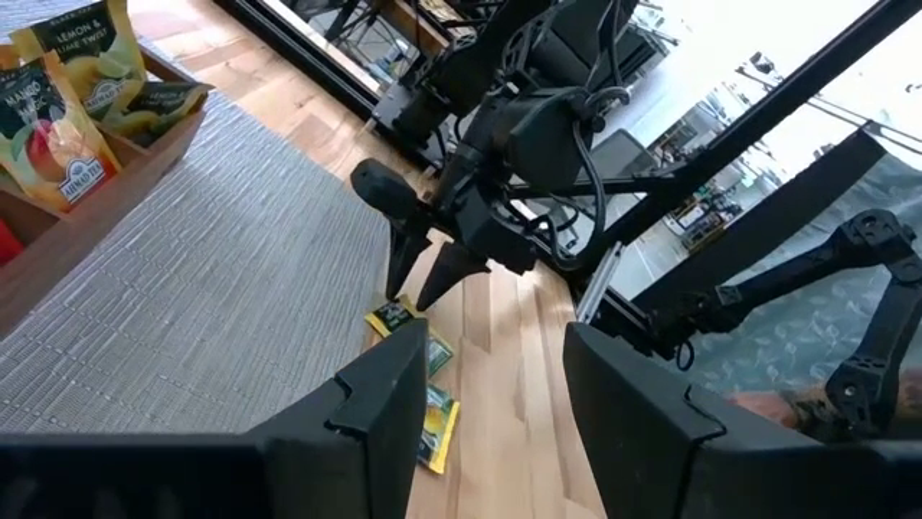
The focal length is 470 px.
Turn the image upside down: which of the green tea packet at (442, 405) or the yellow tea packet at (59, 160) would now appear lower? the yellow tea packet
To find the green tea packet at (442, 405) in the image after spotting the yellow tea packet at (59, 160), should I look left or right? right
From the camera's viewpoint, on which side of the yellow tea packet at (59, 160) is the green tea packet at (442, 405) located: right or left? right
